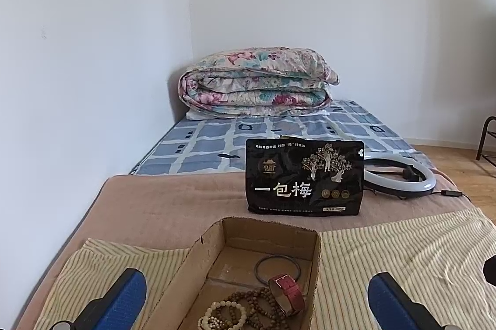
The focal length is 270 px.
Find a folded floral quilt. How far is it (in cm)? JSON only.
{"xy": [258, 82], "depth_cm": 116.3}
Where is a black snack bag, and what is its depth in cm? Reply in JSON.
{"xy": [305, 178], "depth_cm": 52.5}
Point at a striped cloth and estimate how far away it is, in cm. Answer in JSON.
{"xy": [350, 328], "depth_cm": 31.3}
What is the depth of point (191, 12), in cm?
135.6
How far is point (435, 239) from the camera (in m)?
0.439
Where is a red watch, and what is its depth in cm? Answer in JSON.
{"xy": [288, 294], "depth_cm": 30.8}
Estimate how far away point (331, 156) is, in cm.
50.5
